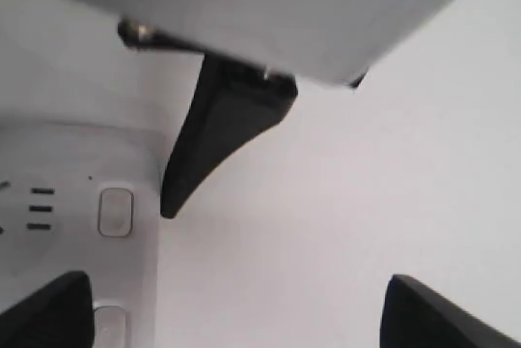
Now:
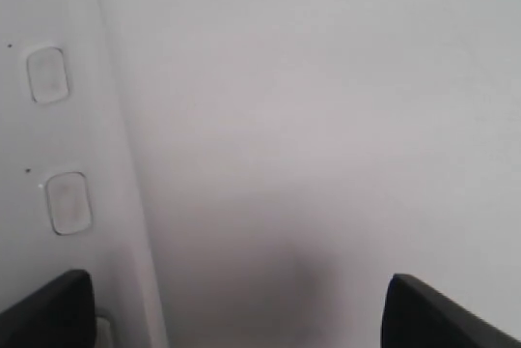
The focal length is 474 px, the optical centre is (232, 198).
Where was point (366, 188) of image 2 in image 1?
out of view
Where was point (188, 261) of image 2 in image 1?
out of view
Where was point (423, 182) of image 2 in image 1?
out of view
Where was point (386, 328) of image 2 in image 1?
on the gripper
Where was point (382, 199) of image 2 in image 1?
out of view
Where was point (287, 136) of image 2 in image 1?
out of view
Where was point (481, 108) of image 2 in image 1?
out of view
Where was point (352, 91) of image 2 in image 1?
out of view
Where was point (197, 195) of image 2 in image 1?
out of view
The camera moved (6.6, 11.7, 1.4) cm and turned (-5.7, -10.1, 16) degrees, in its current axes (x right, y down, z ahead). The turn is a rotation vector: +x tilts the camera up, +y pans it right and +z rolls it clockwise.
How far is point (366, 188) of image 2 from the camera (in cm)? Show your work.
Match in image 1: out of view, so can't triangulate
Depth ~ 16.5 cm
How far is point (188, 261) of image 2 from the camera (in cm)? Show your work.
Match in image 1: out of view, so can't triangulate
Depth ~ 16.1 cm
